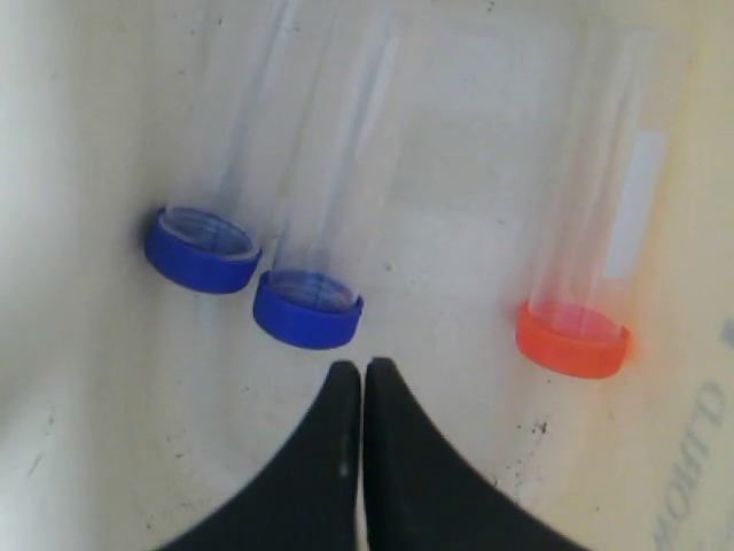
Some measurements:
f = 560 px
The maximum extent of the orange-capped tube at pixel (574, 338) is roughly 10.5 cm.
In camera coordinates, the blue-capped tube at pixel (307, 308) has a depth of 16.8 cm.
